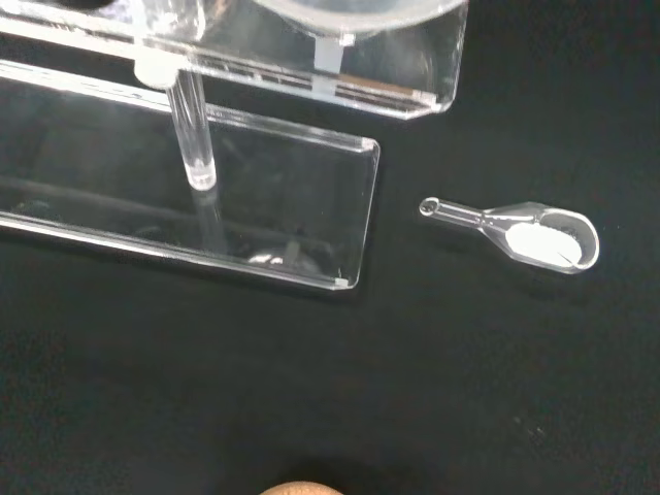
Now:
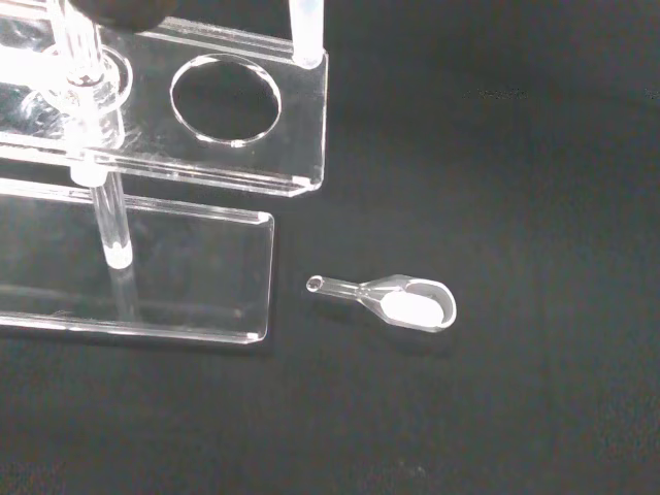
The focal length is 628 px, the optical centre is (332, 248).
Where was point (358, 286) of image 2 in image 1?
[481, 212]
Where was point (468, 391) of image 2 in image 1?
[605, 345]
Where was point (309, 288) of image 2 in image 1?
[423, 211]
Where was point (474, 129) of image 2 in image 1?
[638, 30]
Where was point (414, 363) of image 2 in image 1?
[540, 307]
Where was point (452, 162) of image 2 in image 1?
[607, 69]
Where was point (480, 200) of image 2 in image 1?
[638, 118]
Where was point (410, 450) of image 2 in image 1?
[529, 406]
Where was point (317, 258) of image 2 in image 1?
[433, 176]
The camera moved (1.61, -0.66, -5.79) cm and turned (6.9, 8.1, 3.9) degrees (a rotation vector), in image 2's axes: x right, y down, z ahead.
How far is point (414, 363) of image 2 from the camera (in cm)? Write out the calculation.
Match in image 1: (540, 307)
Lens distortion: small
Corrected for the turn = (540, 307) rotated by (-6.9, -8.1, -3.9) degrees = (454, 370)
Parallax in x = 454 − 414 = 40 px
Pixels from centre = 454 − 332 = 122 px
Depth = (focal length × move right − pixels from centre × move ahead) ÷ parallax = (628 × 1.61 − 122 × (-5.79)) ÷ 40 = (1011.08 − (-706.38)) ÷ 40 = 1717.46 ÷ 40 = 42.9 cm
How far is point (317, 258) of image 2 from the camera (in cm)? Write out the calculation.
Match in image 1: (433, 176)
Lens distortion: small
Corrected for the turn = (433, 176) rotated by (-6.9, -8.1, -3.9) degrees = (340, 249)
Parallax in x = 340 − 317 = 23 px
Pixels from centre = 340 − 332 = 8 px
Depth = (focal length × move right − pixels from centre × move ahead) ÷ parallax = (628 × 1.61 − 8 × (-5.79)) ÷ 23 = (1011.08 − (-46.32)) ÷ 23 = 1057.4 ÷ 23 = 46.0 cm
